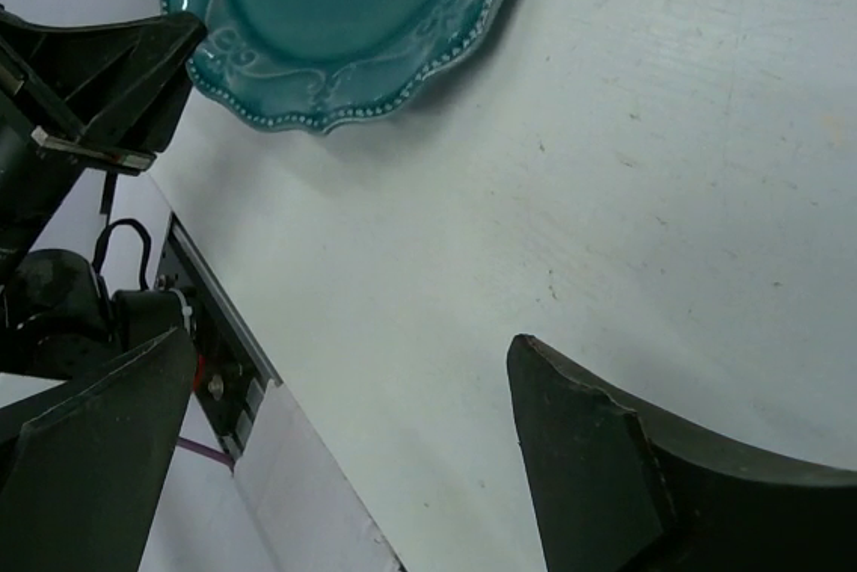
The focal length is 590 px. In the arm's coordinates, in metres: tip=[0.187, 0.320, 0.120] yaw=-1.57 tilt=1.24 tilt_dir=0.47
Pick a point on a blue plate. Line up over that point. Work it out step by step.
Blue plate: at (332, 9)
Going straight down, the gripper lands at: (585, 351)
Error right in the picture ≈ -0.096 m
Error up in the picture ≈ 0.159 m
Picture right, in the arm's axes = (cos(yaw), sin(yaw)) = (cos(-1.57), sin(-1.57)) = (0.001, -1.000)
Picture up, in the arm's axes = (-sin(yaw), cos(yaw)) = (1.000, 0.001)
Move = error right × picture right + error up × picture up = -0.096 × (0.001, -1.000) + 0.159 × (1.000, 0.001) = (0.159, 0.096) m
Goal = tip + move = (0.187, 0.320) + (0.159, 0.096) = (0.346, 0.416) m
Distance to move = √(0.159² + 0.096²) = 0.186 m
Lined up to begin with (within 0.02 m)? 0.186 ≥ 0.02, so no
